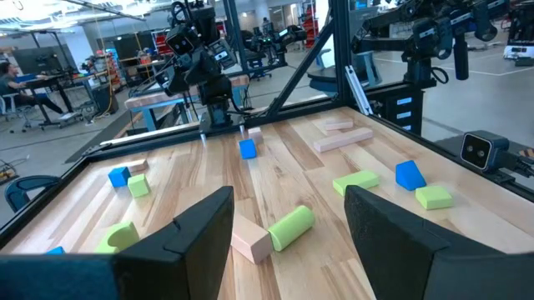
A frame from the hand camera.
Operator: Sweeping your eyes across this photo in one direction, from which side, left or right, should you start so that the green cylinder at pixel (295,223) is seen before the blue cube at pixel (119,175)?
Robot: Right.
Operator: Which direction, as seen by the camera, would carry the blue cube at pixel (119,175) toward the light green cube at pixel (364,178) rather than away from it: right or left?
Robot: Right.
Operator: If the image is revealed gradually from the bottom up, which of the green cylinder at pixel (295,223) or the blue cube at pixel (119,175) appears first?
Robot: The green cylinder.
